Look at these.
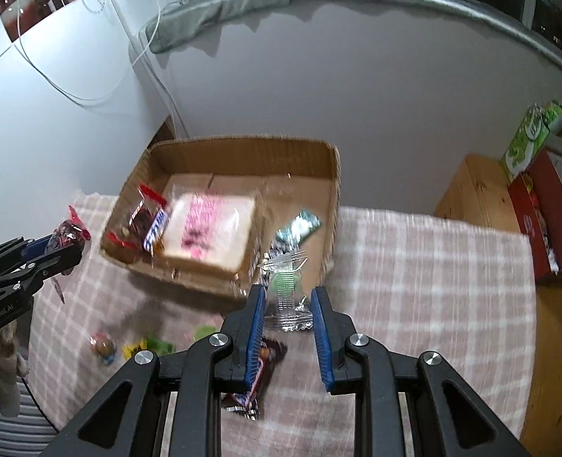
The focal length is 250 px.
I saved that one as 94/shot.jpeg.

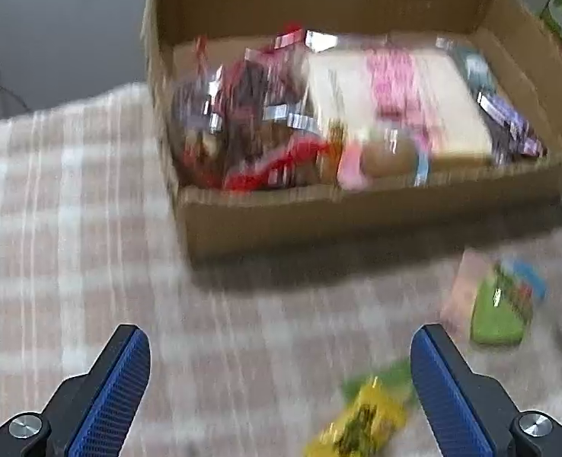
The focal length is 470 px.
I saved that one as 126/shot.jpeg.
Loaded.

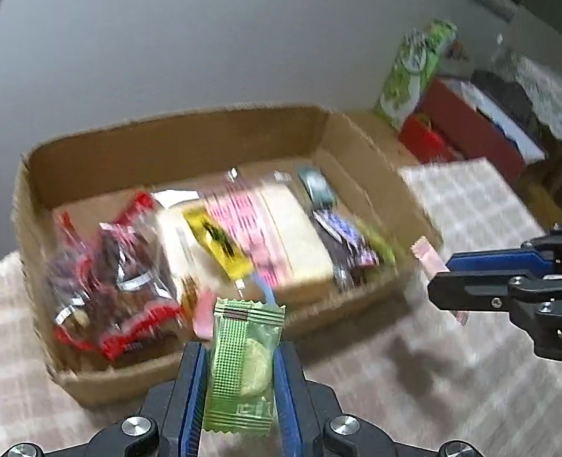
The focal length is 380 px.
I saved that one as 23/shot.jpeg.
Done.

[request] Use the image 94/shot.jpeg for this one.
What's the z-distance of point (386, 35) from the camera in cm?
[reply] 37.1cm
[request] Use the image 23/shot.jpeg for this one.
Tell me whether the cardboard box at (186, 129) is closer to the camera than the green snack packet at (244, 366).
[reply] No
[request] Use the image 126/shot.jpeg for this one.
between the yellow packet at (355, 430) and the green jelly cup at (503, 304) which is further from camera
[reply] The green jelly cup
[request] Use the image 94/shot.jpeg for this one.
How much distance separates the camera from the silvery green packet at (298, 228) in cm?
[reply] 25.8cm
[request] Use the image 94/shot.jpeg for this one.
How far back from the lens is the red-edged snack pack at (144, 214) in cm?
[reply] 27.2cm
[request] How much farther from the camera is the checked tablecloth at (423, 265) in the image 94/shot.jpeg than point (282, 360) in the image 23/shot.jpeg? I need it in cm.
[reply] 11.7cm
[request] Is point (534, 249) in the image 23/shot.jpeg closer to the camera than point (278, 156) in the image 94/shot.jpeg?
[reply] Yes
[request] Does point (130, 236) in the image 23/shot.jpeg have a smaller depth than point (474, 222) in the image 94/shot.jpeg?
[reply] Yes
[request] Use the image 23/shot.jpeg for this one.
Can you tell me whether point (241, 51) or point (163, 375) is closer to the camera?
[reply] Point (163, 375)
